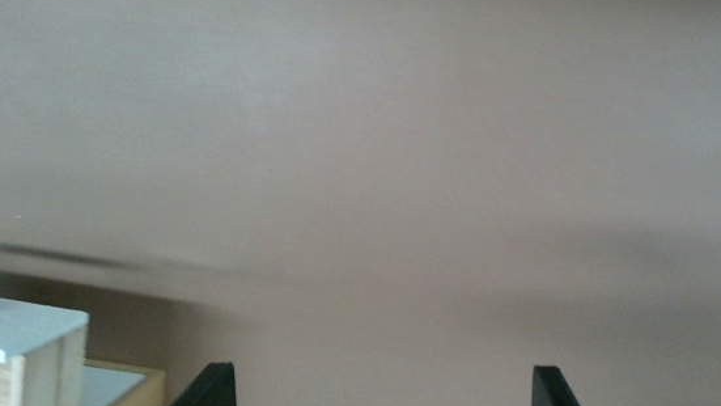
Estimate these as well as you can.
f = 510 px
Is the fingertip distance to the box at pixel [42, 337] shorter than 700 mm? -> yes
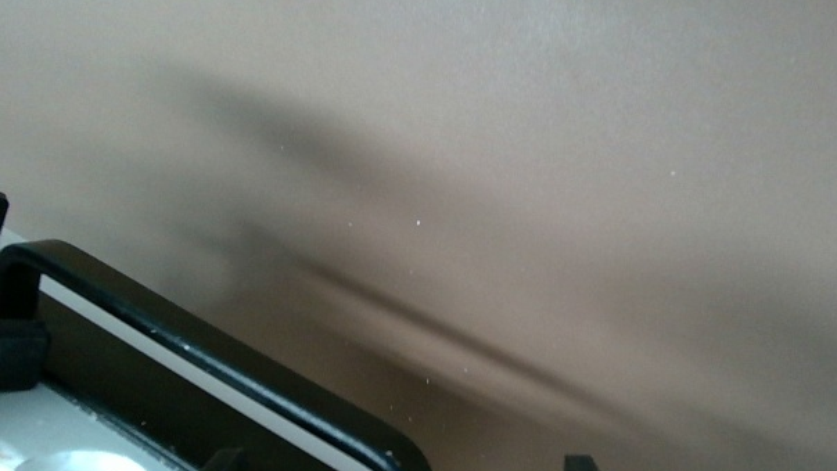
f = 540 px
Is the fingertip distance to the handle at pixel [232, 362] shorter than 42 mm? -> no
